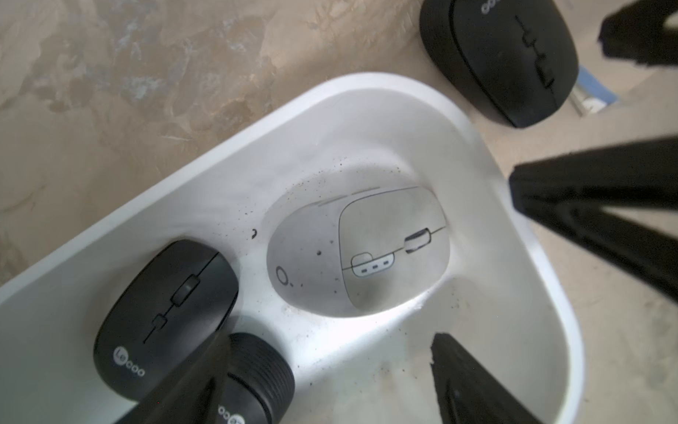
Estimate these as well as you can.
- flat black mouse pixel: 167,316
- depth reading for the grey mouse at pixel 358,254: 12.6 cm
- spatial distance point 559,70 to point 110,221: 21.7 cm
